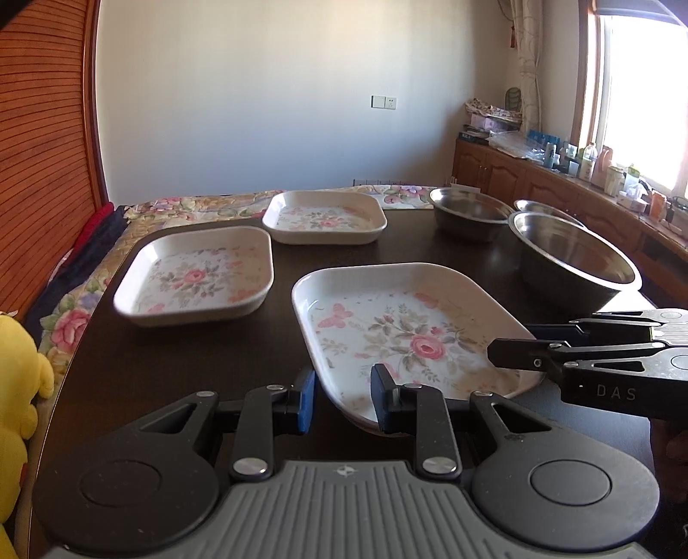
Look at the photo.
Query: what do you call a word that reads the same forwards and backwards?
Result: a palindrome
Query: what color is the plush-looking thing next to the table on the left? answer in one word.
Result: yellow
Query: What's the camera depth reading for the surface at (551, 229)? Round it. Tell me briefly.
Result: Looks like 35cm.
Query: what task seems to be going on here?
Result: a gripper seems to be picking up or moving a floral tray on the table.
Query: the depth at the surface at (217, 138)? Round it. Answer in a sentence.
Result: The depth is 166cm.
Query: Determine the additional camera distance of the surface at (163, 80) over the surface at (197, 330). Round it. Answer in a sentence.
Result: It's 109cm deeper.
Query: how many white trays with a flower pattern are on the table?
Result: three trays
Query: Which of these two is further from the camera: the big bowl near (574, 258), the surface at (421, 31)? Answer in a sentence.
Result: The surface at (421, 31) lies farther out.
